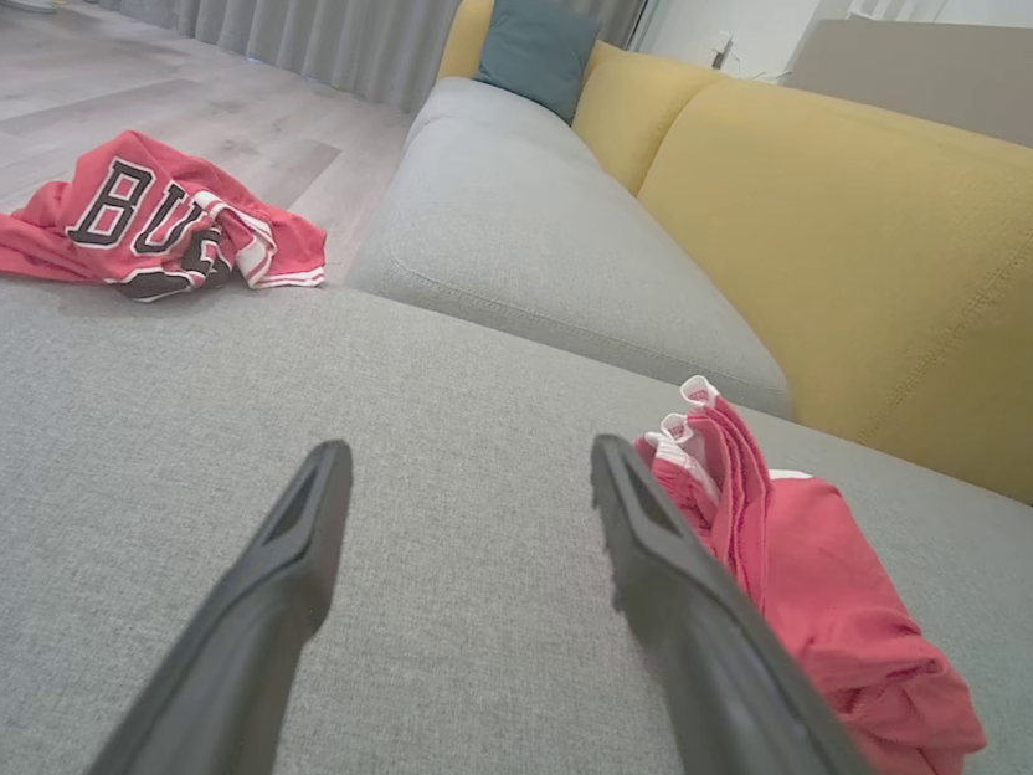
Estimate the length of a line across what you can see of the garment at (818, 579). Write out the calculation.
Physical size ~ 18.8 cm
Edges: (690, 410), (962, 770)
Size in pixels = sqrt((962 - 690)**2 + (770 - 410)**2) = 451 px
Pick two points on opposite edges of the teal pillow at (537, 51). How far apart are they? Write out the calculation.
Physical size ~ 42.3 cm
Edges: (489, 29), (582, 72)
Size in pixels = sqrt((582 - 489)**2 + (72 - 29)**2) = 102 px
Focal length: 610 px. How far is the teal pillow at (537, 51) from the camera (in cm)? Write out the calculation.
Depth = focal length * physical size / size in pixels = 610 * 42.3 / 102 = 253.0 cm
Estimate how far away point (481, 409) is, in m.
0.365
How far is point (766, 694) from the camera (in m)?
0.061
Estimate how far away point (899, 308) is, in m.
0.682
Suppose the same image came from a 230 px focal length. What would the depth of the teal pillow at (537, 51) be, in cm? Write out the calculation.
Depth = focal length * physical size / size in pixels = 230 * 42.3 / 102 = 95.4 cm
